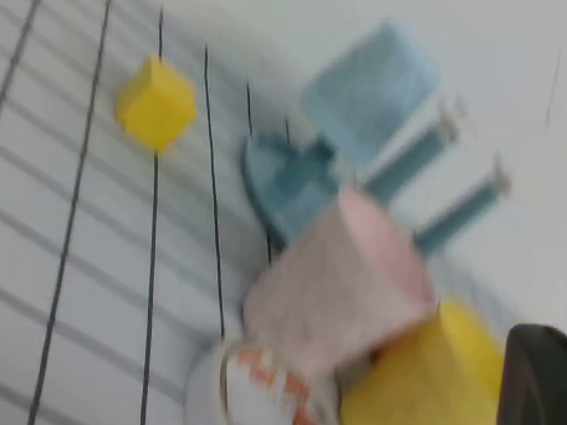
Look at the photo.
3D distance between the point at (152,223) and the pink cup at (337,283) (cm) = 11.0
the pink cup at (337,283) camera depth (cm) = 39.0
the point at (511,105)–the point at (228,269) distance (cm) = 44.5
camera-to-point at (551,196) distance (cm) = 85.7
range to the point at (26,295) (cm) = 31.1
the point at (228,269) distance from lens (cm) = 45.2
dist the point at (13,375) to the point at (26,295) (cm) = 4.1
